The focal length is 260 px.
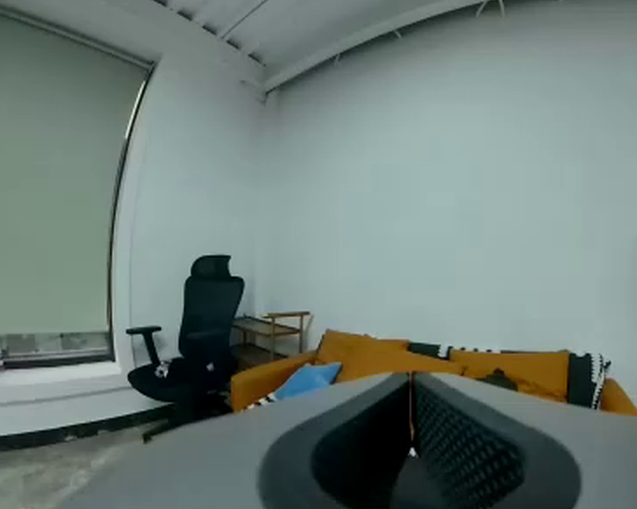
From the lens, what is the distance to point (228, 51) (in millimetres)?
2016

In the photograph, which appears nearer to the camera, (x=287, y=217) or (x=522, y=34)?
(x=522, y=34)

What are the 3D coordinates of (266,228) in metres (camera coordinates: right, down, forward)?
(-0.425, -0.212, 2.233)

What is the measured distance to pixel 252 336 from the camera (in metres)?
2.157

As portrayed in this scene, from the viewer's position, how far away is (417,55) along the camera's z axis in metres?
1.388

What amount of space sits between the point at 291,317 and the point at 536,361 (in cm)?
138.1

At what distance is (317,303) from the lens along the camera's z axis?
5.911 feet

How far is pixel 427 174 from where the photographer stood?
51.42 inches

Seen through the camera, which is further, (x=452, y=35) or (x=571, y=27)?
(x=452, y=35)

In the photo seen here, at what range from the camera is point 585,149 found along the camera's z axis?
744 millimetres

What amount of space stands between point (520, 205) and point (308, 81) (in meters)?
1.982

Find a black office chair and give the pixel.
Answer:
(198, 327)

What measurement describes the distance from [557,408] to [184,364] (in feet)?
6.110

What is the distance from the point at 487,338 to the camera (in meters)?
1.044

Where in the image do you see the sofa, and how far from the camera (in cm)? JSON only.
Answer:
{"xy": [366, 359], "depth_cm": 120.5}

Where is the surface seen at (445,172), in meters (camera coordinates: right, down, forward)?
(0.647, -0.442, 1.237)

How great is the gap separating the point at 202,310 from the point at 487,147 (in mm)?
1989

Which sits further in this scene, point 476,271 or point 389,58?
point 389,58

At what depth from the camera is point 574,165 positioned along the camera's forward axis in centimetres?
78.4
